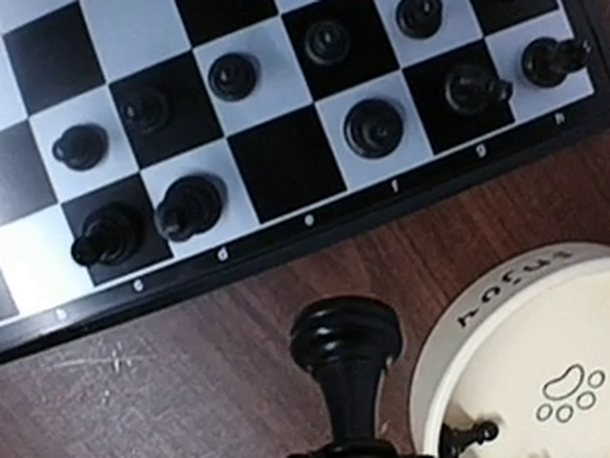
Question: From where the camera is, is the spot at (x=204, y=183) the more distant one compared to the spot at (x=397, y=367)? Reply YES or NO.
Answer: NO

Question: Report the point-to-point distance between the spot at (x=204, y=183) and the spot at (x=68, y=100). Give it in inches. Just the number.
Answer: 2

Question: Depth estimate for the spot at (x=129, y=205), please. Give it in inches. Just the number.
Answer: 9

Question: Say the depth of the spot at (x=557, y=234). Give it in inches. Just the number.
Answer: 10

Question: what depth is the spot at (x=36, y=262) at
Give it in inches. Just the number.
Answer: 9

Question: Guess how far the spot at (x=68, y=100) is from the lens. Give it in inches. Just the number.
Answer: 9

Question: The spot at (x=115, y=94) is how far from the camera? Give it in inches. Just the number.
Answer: 9

